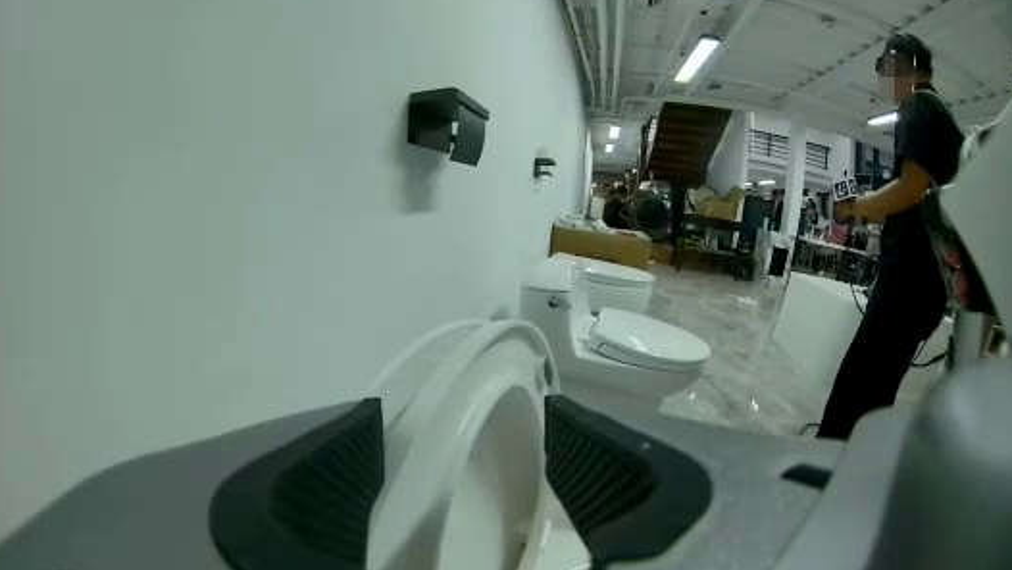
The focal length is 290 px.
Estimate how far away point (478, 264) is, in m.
0.94
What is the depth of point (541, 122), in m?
1.43
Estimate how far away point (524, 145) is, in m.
1.21
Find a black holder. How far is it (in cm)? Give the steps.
Pixel: (451, 126)
Edges: (438, 152), (454, 88)
Apparent size = sqrt((454 - 438)**2 + (152 - 88)**2) = 66 px
Physical size ~ 11.9 cm
Depth = focal length * physical size / apparent size = 290 * 11.9 / 66 = 52.3 cm
